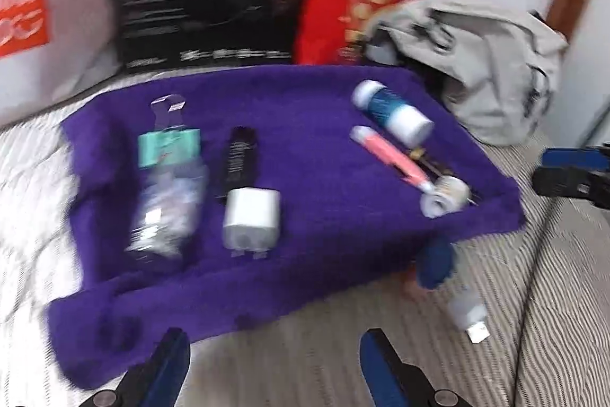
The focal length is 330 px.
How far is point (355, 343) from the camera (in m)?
0.18
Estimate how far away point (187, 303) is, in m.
0.15
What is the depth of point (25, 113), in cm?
25.3
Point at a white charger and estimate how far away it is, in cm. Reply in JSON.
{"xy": [252, 215], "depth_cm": 18.8}
